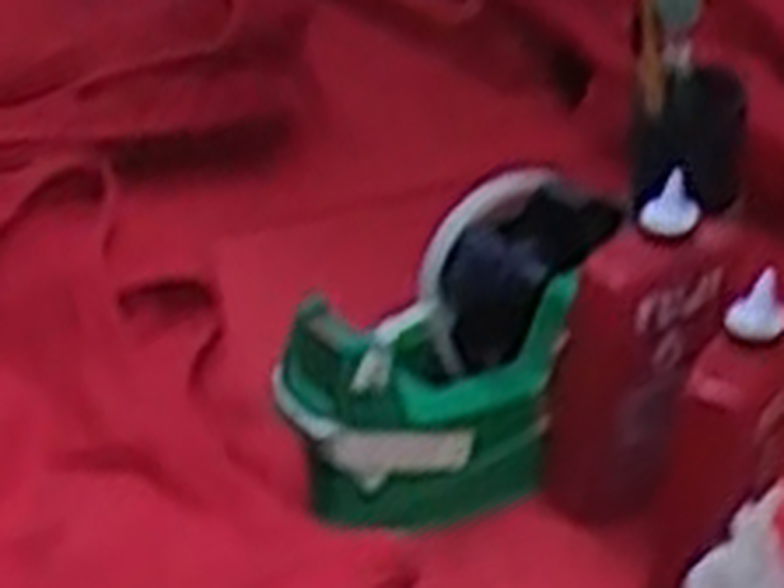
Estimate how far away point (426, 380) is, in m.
0.657
